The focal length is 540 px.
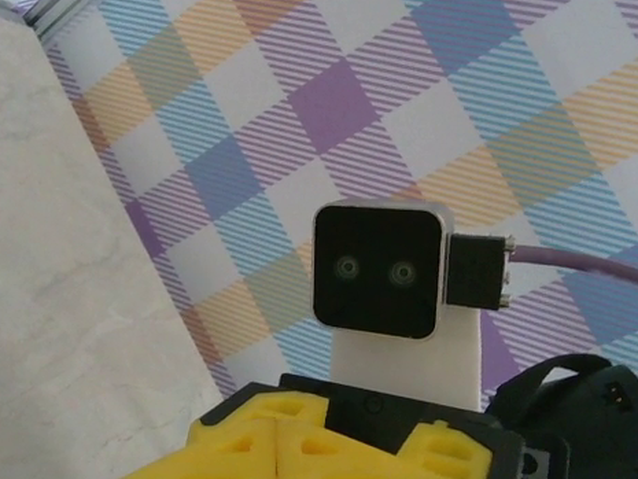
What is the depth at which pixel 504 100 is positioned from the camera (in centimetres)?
62.7

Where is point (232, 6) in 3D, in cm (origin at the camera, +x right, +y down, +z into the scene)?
(-11.3, -30.5, 69.7)

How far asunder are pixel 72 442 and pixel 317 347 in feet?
1.12

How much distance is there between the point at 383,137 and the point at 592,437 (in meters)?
0.49

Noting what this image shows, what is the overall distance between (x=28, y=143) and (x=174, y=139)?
20.1 centimetres

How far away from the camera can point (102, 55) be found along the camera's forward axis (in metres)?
0.75

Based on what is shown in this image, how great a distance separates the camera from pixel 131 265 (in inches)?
25.73

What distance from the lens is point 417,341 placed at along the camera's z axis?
175 mm

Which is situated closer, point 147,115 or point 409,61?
point 409,61

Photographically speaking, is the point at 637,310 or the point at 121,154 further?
the point at 121,154

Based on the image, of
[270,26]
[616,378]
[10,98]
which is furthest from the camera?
[270,26]

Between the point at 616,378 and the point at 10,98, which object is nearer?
the point at 616,378

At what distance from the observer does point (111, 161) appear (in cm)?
77.0

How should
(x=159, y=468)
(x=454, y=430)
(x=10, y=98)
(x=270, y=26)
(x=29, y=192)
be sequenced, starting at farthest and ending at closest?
(x=270, y=26) → (x=10, y=98) → (x=29, y=192) → (x=454, y=430) → (x=159, y=468)

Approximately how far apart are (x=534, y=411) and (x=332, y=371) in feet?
0.32

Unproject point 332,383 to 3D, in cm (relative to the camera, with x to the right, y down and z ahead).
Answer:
(0.4, 4.7, 17.7)

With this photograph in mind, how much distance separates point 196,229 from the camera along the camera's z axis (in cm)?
74.6

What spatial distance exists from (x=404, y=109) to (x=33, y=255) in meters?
0.45

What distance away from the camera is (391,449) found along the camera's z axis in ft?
0.54

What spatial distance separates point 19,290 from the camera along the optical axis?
0.49m

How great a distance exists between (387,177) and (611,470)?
489 millimetres

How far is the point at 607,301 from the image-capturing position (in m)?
0.62

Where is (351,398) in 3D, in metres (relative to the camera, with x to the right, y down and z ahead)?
(0.010, 0.051, 0.173)
